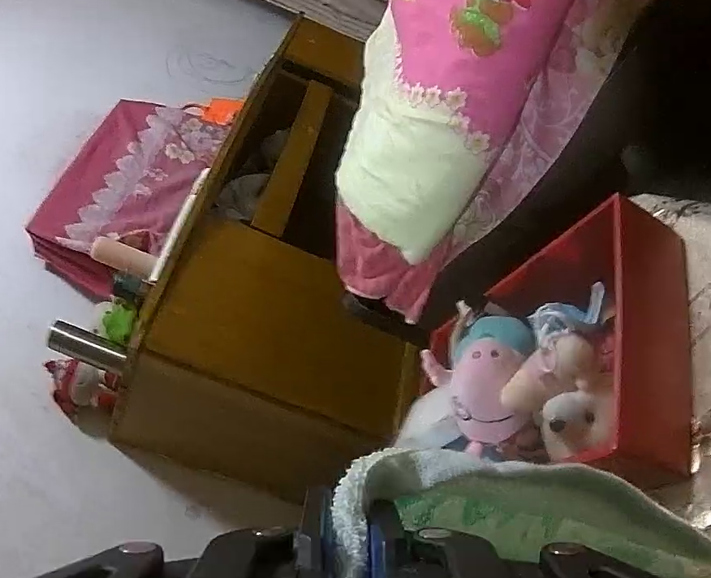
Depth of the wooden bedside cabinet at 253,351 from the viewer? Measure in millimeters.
Approximately 1066 millimeters.
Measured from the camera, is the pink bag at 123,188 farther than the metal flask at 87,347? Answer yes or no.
Yes.
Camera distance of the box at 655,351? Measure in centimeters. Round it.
Approximately 34 centimeters.
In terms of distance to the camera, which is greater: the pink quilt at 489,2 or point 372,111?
Point 372,111.
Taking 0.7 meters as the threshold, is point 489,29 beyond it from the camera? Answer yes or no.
No.
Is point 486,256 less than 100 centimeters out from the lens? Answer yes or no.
Yes.
